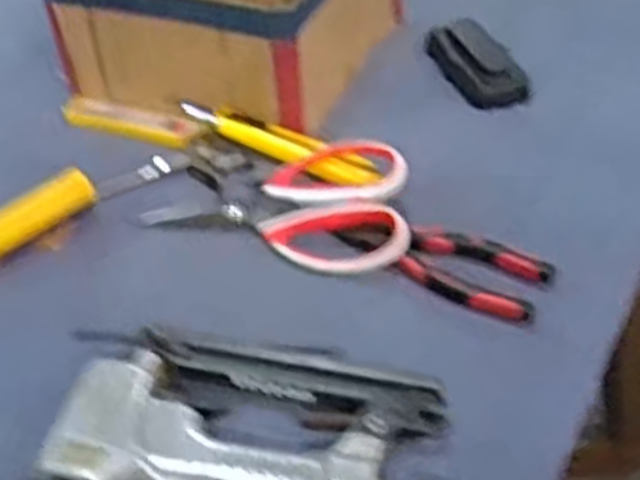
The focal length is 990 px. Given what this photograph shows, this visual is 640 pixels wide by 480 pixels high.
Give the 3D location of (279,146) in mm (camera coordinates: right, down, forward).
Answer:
(-30, -69, 726)

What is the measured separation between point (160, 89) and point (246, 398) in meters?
0.301

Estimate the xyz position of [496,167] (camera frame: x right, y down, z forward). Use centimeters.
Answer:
(13.4, -5.5, 75.3)

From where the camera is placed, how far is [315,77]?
0.817 m

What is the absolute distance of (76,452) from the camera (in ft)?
1.634

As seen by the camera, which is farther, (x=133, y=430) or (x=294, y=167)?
(x=294, y=167)

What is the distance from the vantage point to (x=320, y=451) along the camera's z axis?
517 mm

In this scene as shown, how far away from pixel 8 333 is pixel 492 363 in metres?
0.304

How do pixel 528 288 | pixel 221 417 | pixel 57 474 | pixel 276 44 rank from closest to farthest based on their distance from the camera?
pixel 57 474, pixel 221 417, pixel 528 288, pixel 276 44

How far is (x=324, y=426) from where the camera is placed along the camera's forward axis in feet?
1.751

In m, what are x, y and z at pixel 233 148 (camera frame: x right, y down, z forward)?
(-0.065, -0.069, 0.735)

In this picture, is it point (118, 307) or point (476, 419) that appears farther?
point (118, 307)

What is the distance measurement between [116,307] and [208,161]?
14.8 cm

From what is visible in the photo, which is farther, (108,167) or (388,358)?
(108,167)

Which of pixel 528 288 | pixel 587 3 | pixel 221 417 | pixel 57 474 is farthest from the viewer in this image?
pixel 587 3

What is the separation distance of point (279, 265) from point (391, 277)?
7.5cm

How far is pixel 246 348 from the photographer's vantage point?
1.903 feet

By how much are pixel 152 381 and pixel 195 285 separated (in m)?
0.113

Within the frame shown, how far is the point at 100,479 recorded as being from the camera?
1.617ft

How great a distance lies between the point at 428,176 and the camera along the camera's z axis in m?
0.778

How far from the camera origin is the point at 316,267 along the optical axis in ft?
2.146

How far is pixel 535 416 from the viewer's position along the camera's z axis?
574mm

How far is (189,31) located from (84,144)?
126 millimetres
